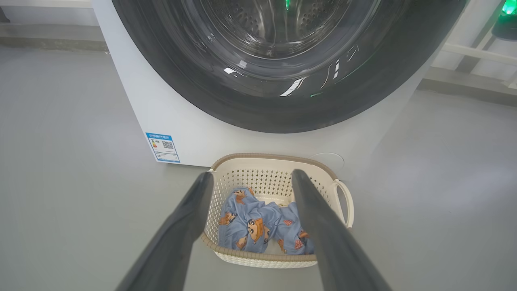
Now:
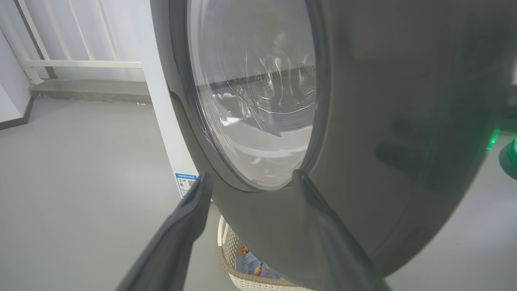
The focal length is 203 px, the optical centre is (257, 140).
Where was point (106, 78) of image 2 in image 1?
[67, 21]
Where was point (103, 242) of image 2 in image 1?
[67, 210]
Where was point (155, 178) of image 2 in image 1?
[126, 138]
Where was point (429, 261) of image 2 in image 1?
[419, 228]
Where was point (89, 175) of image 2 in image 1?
[48, 135]
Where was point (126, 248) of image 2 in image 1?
[93, 216]
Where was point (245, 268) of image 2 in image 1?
[229, 239]
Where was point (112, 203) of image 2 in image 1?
[76, 166]
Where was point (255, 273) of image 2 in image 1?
[240, 244]
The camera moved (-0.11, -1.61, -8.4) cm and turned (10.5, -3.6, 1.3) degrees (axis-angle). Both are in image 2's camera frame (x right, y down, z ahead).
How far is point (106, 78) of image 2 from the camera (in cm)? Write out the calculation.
Same point in image 1: (67, 21)
Lens distortion: too large to triangulate
Depth by eye ~ 135.0 cm
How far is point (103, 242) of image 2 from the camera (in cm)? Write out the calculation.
Same point in image 1: (67, 210)
Lens distortion: too large to triangulate
Depth by eye ~ 54.4 cm
